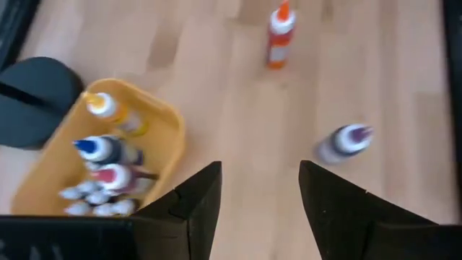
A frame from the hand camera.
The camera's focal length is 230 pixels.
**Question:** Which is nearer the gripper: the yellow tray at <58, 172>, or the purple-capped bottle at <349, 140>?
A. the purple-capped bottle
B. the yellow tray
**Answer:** A

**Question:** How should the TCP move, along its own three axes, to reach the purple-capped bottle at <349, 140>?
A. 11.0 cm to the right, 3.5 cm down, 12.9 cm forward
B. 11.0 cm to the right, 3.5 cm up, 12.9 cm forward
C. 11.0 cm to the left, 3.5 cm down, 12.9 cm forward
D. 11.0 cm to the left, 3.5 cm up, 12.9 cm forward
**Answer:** A

